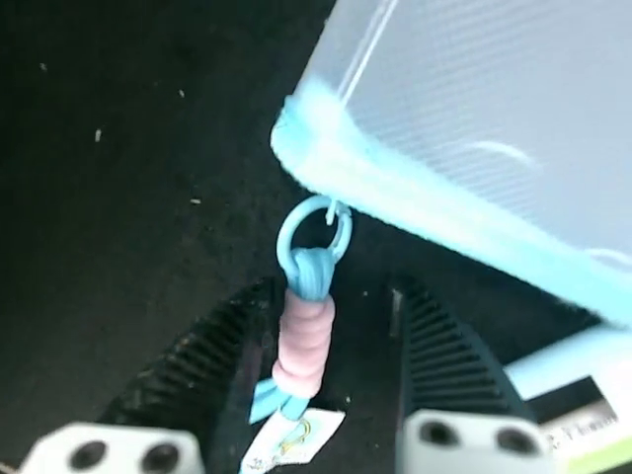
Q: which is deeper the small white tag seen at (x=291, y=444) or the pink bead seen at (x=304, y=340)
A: The small white tag
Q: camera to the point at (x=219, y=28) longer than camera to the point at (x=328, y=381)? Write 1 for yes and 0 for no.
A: 0
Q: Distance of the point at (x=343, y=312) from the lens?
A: 14.4 cm
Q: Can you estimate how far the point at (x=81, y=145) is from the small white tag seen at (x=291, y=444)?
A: 12.2 cm
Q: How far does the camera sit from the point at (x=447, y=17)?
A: 10.4 cm
